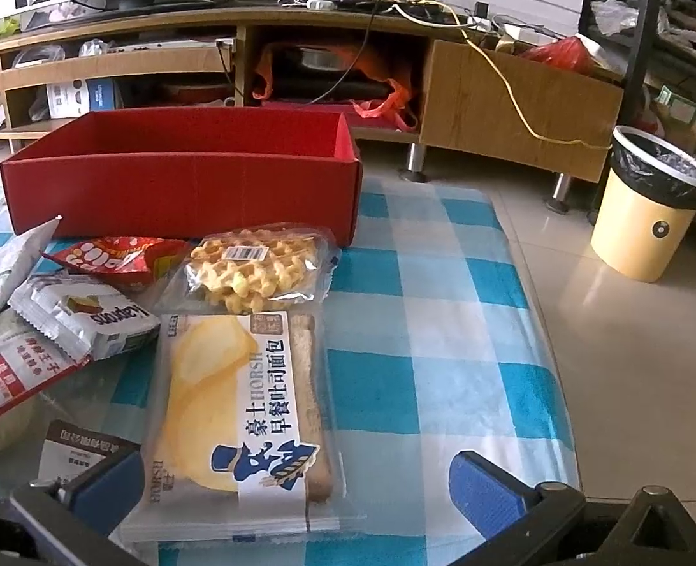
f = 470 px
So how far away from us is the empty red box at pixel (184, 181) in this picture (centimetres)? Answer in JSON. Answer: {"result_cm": 32.2}
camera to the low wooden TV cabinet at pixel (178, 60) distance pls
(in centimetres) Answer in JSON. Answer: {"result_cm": 90.3}
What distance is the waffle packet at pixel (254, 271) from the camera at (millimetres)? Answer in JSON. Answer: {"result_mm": 284}
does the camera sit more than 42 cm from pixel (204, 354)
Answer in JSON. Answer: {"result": false}
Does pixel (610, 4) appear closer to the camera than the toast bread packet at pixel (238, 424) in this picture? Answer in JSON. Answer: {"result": false}
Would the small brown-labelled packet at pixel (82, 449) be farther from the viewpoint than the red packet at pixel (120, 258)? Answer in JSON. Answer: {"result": false}
